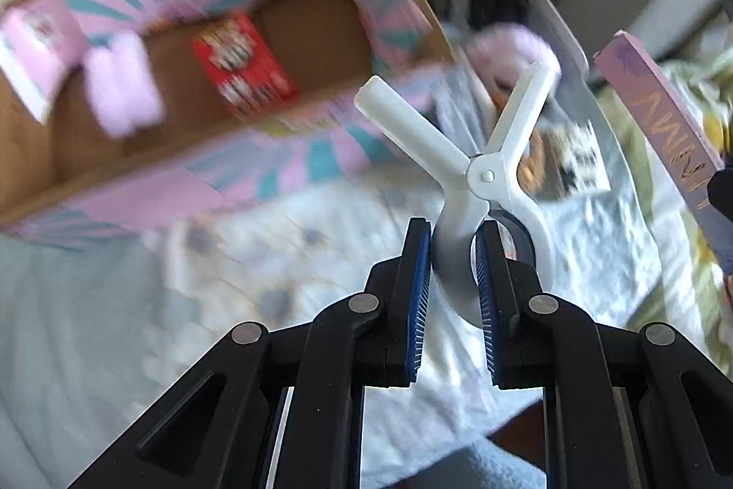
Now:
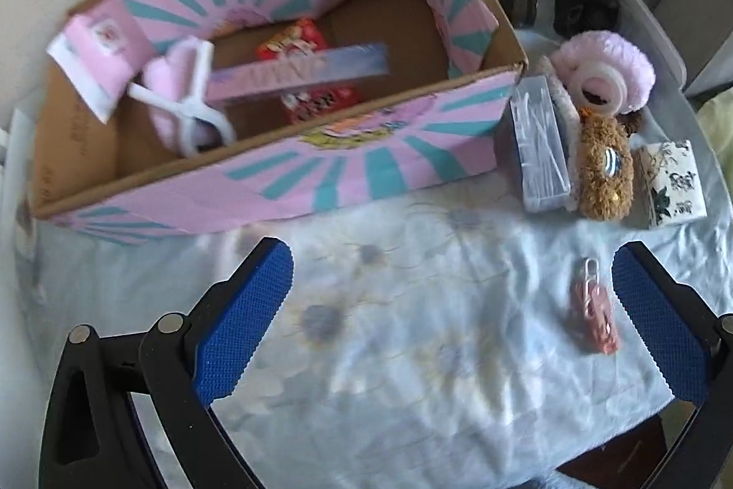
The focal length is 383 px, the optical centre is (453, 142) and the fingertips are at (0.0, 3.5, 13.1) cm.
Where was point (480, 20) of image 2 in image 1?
[409, 18]
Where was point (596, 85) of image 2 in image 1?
[507, 75]
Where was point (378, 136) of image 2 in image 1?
[323, 125]
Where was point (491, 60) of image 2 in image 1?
[419, 55]
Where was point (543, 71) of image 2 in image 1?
[460, 63]
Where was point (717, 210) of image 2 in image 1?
[620, 185]
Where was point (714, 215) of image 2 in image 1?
[617, 188]
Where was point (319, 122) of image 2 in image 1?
[265, 114]
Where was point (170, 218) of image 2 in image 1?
[121, 217]
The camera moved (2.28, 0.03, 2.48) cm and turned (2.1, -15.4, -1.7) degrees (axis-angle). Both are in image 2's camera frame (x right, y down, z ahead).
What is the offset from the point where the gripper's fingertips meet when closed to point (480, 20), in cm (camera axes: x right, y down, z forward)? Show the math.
Same point in image 1: (409, 18)
Lens distortion: too large to triangulate
Depth by eye ~ 20.6 cm
Right of the camera ~ 1.5 cm
Down from the camera ~ -6.8 cm
From the fingertips = (right, down, depth) - fingertips = (1.5, -6.8, 20.6) - (0.0, 3.5, 13.1) = (1.5, -10.3, 7.5) cm
Between the fingers? no
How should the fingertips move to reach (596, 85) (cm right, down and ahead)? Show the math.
Same point in image 1: (507, 75)
Lens distortion: too large to triangulate
Depth by eye ~ 27.4 cm
Right of the camera ~ 10.8 cm
Down from the camera ~ -4.3 cm
From the fingertips = (right, down, depth) - fingertips = (10.8, -4.3, 27.4) - (0.0, 3.5, 13.1) = (10.8, -7.8, 14.3) cm
Between the fingers? no
